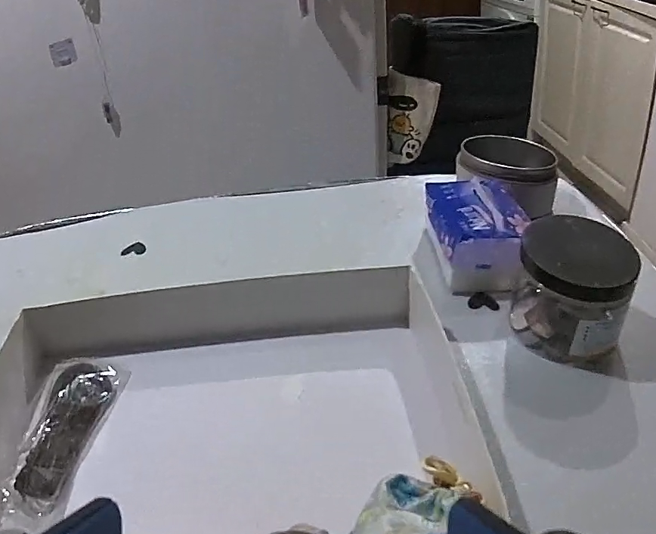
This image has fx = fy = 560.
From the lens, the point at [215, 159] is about 126.6 cm away.
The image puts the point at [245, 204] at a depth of 64.0 cm.
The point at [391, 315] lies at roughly 44.7 cm from the camera.
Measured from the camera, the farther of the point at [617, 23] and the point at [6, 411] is the point at [617, 23].
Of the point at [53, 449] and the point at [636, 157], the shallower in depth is the point at [53, 449].
